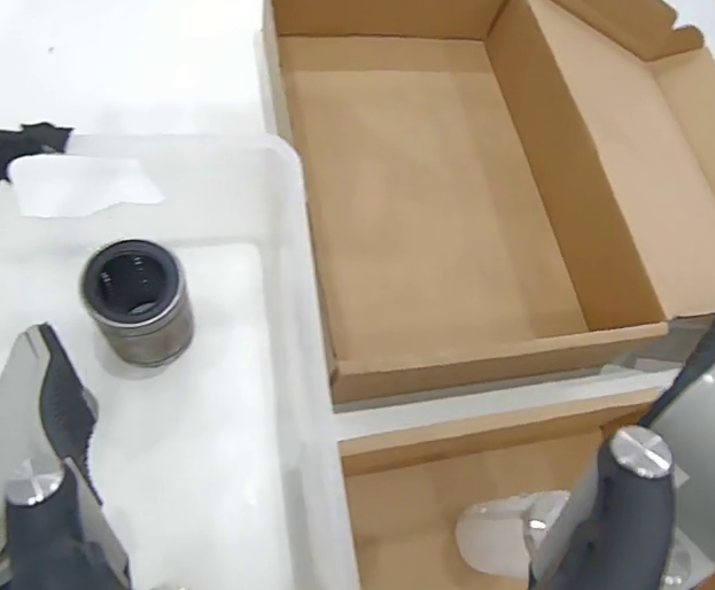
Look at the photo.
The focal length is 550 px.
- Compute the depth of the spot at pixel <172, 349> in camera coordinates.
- roughly 31.9 cm
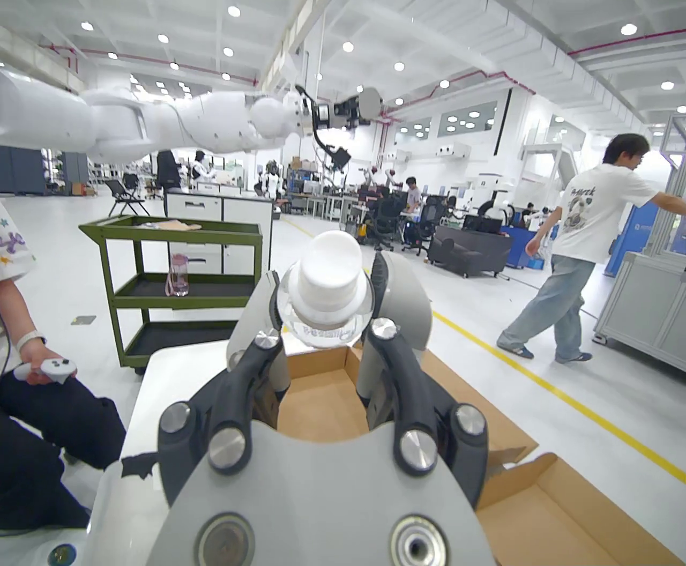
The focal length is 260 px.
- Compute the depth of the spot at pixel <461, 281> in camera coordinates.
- roughly 304.9 cm
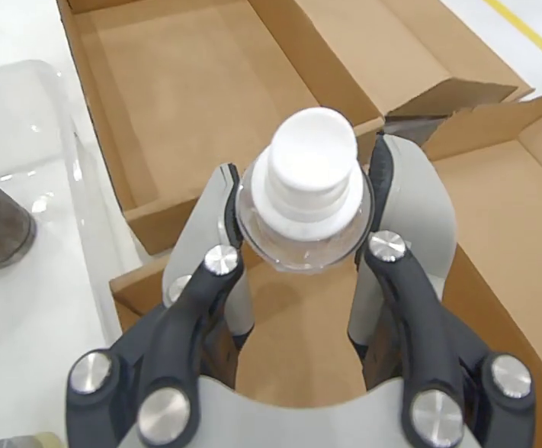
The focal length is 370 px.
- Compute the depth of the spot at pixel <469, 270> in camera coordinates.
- roughly 24.0 cm
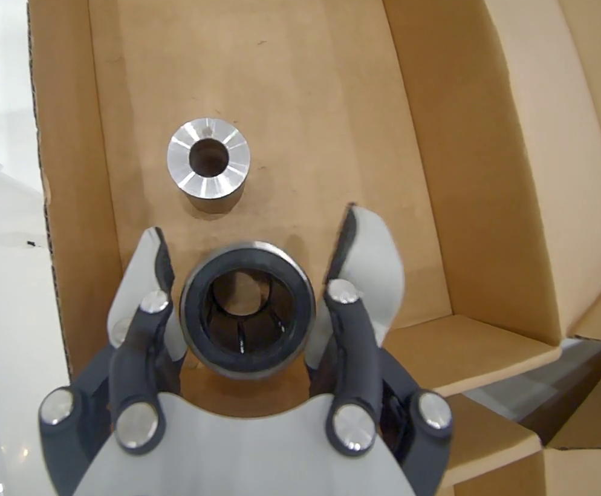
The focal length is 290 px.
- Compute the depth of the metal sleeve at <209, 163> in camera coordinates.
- roughly 13.3 cm
